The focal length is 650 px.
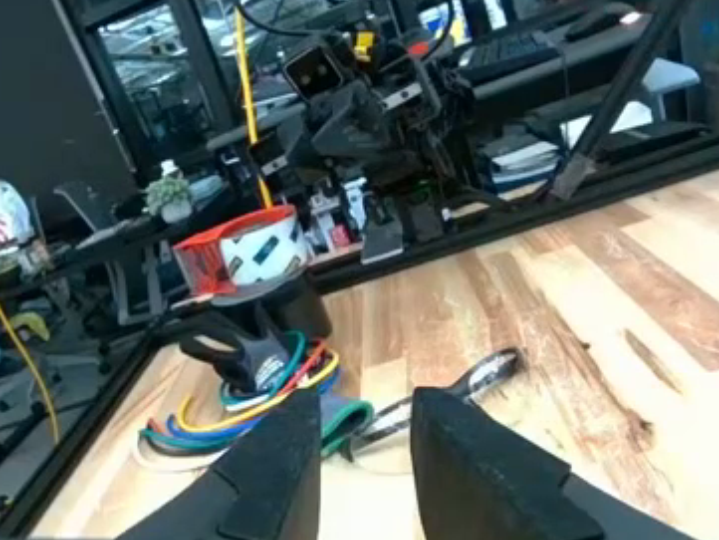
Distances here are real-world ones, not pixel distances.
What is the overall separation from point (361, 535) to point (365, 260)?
17.33 inches

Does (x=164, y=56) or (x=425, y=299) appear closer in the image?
(x=425, y=299)

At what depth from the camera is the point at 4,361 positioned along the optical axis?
11.220ft

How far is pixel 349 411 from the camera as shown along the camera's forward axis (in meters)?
0.455

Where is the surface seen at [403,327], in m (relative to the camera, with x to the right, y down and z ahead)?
(0.039, 0.055, 0.610)

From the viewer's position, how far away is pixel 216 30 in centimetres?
122.2

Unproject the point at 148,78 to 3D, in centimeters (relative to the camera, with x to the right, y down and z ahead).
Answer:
(-113.9, -102.6, 342.0)

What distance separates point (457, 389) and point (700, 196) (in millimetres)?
395

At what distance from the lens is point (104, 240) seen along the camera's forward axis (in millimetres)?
2058

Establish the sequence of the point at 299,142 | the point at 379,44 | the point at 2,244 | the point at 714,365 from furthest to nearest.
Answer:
the point at 2,244
the point at 379,44
the point at 299,142
the point at 714,365

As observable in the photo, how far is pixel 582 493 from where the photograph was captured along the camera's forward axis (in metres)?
0.069

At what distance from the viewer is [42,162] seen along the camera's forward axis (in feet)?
11.150

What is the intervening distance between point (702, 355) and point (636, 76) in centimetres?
37.7

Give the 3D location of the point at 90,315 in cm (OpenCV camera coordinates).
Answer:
(-149.5, 25.2, 343.8)

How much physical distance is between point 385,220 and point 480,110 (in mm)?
323

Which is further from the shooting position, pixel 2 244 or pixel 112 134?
pixel 112 134

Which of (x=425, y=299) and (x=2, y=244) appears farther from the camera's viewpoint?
(x=2, y=244)

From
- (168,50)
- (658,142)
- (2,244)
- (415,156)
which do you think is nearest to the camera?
(415,156)

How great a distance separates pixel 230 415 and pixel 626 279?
35.1cm

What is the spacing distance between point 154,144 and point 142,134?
3.25 inches

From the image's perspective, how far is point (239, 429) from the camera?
0.499 meters

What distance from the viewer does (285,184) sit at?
0.652 meters

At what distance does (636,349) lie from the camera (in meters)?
0.452
